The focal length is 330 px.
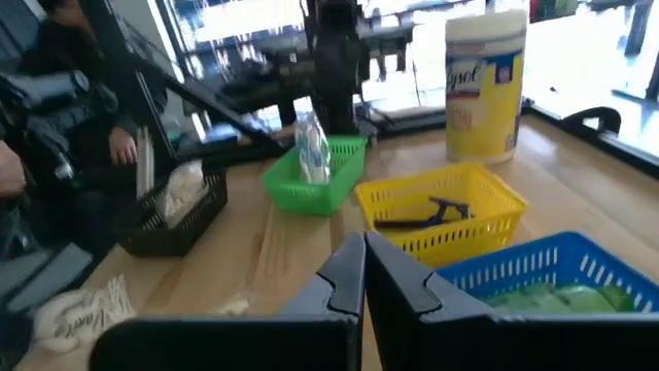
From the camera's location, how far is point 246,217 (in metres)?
0.48

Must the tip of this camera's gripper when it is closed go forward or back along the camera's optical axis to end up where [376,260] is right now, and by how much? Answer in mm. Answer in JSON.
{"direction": "back", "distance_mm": 24}

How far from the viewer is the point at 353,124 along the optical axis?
63.3 centimetres

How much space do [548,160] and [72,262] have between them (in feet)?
7.62

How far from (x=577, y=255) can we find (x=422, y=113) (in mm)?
469

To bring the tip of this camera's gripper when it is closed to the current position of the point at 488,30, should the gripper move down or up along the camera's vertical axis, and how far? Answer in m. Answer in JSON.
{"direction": "up", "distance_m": 0.212}

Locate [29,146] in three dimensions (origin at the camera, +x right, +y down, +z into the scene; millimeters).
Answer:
(-594, -77, 641)

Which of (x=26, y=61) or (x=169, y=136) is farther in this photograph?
(x=26, y=61)

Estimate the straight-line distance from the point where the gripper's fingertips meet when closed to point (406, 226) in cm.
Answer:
29.7

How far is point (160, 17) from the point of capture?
2.85 metres

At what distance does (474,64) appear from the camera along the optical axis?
1.426 feet

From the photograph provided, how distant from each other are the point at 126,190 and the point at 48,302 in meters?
0.39

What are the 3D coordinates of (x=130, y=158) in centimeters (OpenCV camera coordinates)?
(-79.4, -10.9, 128.0)

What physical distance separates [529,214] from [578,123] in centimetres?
25.7

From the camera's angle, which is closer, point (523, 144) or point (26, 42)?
point (523, 144)

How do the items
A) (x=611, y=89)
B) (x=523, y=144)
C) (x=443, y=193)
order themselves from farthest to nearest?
(x=611, y=89)
(x=523, y=144)
(x=443, y=193)

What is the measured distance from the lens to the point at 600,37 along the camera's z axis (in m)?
3.04

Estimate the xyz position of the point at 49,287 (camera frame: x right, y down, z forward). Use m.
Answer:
(-1.483, 0.520, 1.713)

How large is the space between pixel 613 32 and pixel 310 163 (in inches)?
151.75

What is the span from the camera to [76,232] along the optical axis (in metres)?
1.21

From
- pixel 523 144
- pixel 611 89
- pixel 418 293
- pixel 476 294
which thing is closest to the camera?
pixel 418 293

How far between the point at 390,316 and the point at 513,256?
0.772 ft

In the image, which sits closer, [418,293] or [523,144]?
[418,293]

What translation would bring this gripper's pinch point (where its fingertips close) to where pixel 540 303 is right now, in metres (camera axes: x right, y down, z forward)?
(0.130, 0.062, 0.120)

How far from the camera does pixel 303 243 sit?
410 millimetres

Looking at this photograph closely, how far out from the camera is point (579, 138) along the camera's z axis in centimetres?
52.2

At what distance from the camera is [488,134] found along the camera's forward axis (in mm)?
475
